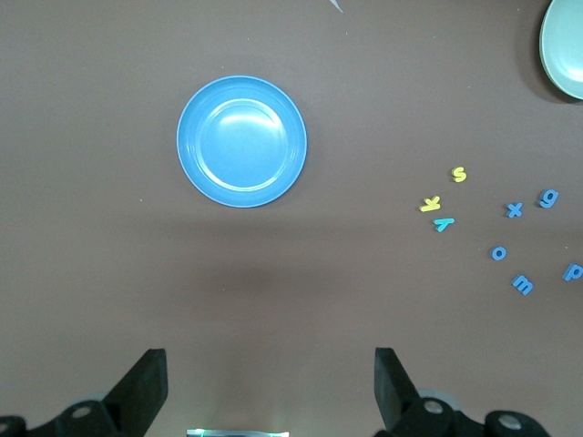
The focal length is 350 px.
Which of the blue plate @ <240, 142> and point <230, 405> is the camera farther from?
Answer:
Point <230, 405> is the farther one.
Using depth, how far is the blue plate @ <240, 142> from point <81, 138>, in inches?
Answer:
Around 9.8 in.
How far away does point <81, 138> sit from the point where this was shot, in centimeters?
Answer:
About 54.5 cm.
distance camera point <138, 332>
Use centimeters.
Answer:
It's roughly 61.9 cm from the lens.
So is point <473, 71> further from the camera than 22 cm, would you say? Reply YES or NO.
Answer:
YES
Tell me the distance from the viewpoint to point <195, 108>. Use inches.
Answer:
It's about 20.9 in away.
